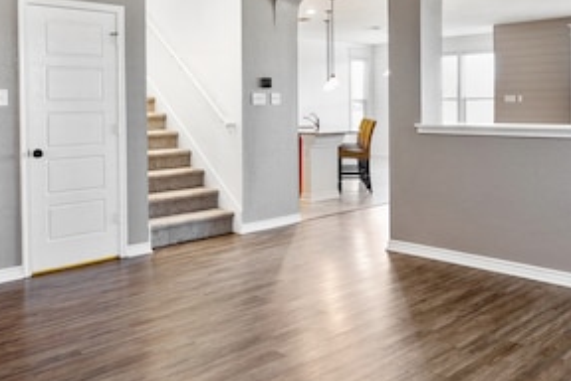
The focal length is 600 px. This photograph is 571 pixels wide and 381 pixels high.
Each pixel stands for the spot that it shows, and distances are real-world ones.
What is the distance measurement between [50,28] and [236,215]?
250 centimetres

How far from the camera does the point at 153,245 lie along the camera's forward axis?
559 cm

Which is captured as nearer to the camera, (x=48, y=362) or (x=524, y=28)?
(x=48, y=362)

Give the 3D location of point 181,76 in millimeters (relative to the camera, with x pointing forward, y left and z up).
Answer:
(6694, 1161, 1305)

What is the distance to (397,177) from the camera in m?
5.09

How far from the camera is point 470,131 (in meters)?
4.56

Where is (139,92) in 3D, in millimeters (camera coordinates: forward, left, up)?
(5213, 1259, 873)

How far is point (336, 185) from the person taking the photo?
8356 mm

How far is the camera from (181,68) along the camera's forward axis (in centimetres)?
666

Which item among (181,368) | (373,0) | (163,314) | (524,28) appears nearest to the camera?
(181,368)

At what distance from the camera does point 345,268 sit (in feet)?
15.4

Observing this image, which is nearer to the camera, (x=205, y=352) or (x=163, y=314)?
(x=205, y=352)

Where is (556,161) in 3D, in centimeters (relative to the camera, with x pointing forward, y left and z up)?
(410, -191, 21)

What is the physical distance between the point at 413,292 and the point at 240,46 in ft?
10.0

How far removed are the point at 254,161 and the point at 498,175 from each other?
8.39 feet

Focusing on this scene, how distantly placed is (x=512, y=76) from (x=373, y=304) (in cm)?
789

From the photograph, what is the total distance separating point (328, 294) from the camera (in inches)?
161

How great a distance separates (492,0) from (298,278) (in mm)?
5646

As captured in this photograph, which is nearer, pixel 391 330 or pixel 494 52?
pixel 391 330

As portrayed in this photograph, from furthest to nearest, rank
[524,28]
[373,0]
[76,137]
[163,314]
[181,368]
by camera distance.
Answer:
1. [524,28]
2. [373,0]
3. [76,137]
4. [163,314]
5. [181,368]

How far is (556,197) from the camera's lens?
13.6ft

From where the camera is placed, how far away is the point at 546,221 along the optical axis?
4209mm

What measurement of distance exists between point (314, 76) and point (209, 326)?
32.3 feet
